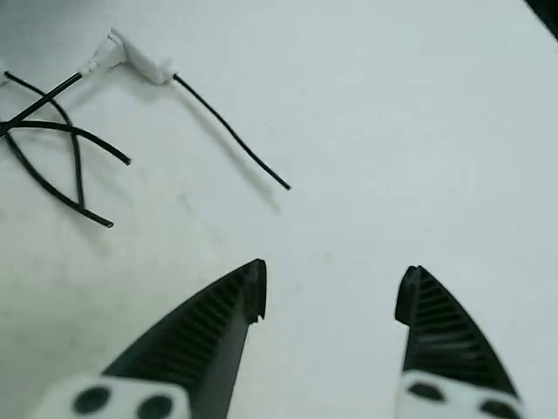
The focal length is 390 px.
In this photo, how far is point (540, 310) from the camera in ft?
0.967

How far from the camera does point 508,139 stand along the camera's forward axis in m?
0.336

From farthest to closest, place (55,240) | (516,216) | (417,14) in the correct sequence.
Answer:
(417,14) → (516,216) → (55,240)

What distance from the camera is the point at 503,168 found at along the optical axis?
12.87 inches

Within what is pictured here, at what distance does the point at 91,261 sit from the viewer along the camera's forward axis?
26.9 cm

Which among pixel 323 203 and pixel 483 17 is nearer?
pixel 323 203

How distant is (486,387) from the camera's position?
0.077 m

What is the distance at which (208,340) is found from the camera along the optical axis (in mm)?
94

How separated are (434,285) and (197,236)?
197 mm

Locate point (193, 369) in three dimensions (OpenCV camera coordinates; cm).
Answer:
(-1.7, 3.5, 8.5)

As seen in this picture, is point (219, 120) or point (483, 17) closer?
point (219, 120)

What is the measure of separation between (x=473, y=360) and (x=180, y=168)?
0.247 meters

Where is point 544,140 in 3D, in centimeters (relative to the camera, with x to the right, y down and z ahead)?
(23.1, -5.4, 34.1)

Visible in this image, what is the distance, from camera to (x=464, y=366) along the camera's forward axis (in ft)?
0.271

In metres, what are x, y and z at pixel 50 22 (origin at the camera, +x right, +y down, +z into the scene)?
(-0.184, -0.149, 0.324)

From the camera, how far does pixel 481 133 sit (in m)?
0.334

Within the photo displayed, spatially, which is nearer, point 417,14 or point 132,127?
point 132,127

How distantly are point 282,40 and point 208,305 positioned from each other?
29.1 cm

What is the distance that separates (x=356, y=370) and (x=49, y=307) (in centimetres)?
20.6

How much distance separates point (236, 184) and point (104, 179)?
9.5cm

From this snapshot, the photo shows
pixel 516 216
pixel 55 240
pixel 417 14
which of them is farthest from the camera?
pixel 417 14

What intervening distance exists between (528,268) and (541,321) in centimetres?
3.9

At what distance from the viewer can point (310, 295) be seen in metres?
0.278
